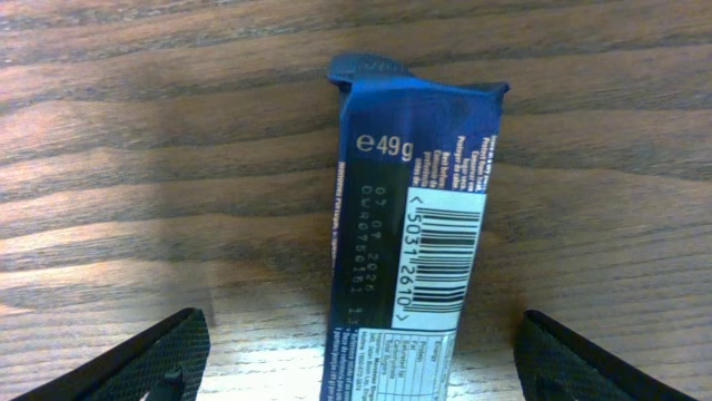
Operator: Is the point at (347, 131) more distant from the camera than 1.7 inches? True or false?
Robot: true
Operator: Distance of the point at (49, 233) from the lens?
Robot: 4.0 inches or so.
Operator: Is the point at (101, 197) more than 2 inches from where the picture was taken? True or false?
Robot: true
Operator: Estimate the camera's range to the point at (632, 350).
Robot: Close to 3.9 inches.
